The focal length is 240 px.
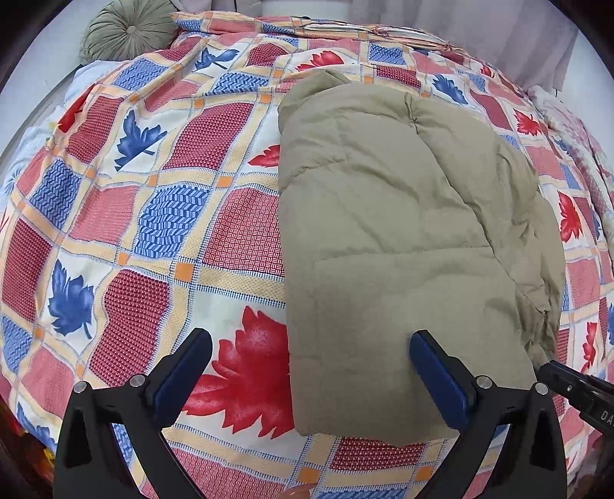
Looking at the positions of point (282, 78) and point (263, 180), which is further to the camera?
point (282, 78)

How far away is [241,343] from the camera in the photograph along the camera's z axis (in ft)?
0.672

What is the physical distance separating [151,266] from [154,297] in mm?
34

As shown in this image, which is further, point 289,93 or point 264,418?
point 289,93

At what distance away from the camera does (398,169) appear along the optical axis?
14.6 cm

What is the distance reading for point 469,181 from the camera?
5.54 inches

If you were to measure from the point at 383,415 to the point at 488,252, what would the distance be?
127mm

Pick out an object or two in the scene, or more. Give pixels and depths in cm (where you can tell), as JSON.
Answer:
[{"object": "patterned bedspread", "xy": [161, 214], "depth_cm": 24.3}, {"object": "puffy khaki jacket", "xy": [403, 214], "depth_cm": 13.9}, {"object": "round green cushion", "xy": [127, 30]}]

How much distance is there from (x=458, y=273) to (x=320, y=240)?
9.1 cm

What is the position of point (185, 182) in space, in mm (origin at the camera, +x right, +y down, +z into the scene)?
(-152, -99, 255)

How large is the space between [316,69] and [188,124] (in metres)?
0.248

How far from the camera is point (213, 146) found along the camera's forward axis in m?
0.275

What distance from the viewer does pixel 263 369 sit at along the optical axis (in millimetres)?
196

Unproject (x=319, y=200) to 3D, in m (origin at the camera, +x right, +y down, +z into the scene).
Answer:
(0.007, -0.041, 0.154)

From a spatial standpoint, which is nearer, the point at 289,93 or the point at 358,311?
the point at 358,311

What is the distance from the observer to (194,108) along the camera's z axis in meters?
0.307

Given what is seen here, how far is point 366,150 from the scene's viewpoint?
15.2 centimetres

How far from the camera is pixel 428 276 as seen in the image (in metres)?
0.129
